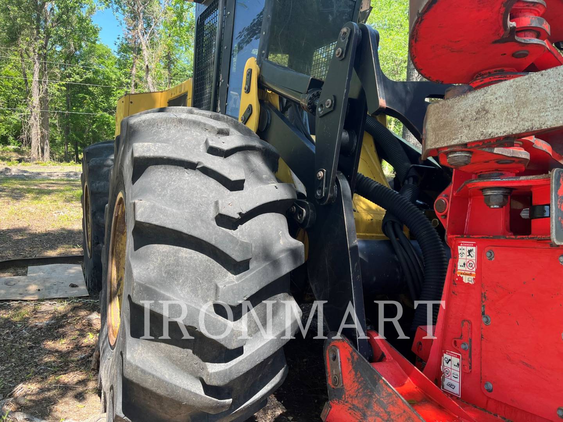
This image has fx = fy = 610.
For the hydraulic hose @ (421, 235), is its width over 0.42 feet? Write 1 for yes and 0 for no. -> 0
